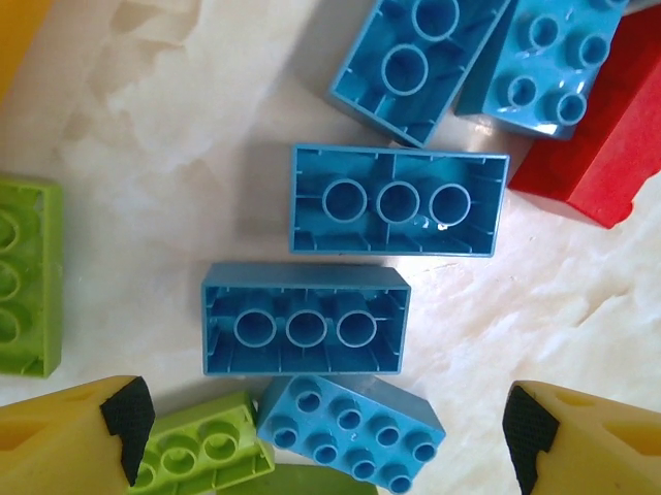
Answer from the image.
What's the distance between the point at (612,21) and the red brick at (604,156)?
~0.039 metres
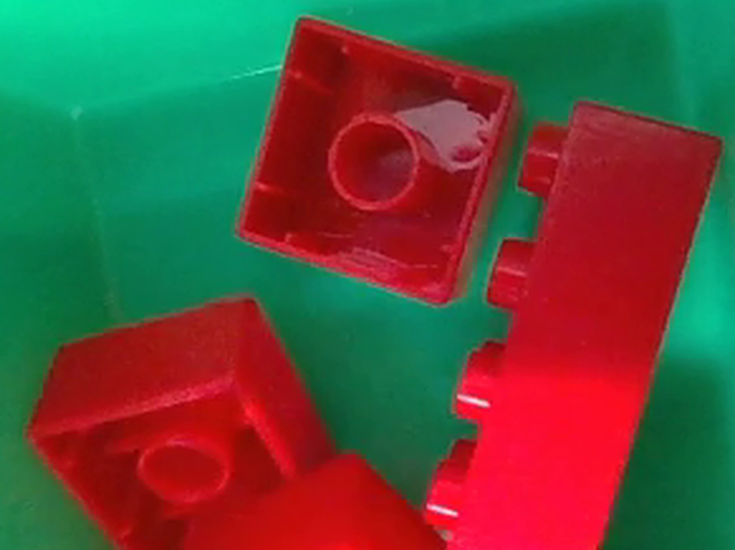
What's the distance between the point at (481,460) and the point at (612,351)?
~0.022 metres
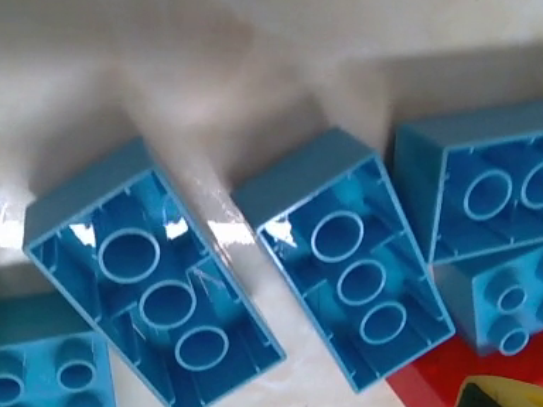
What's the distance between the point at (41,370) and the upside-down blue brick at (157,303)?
~0.031 metres
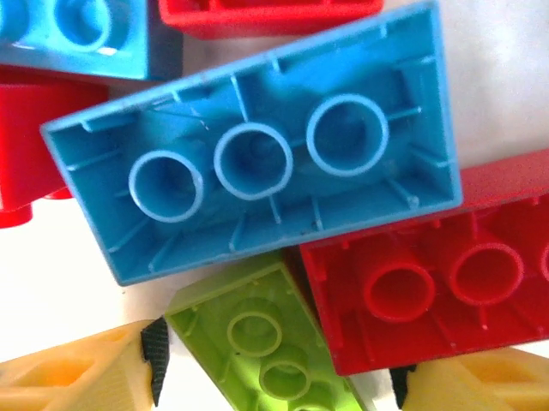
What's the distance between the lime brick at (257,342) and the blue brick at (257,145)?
~0.048 metres
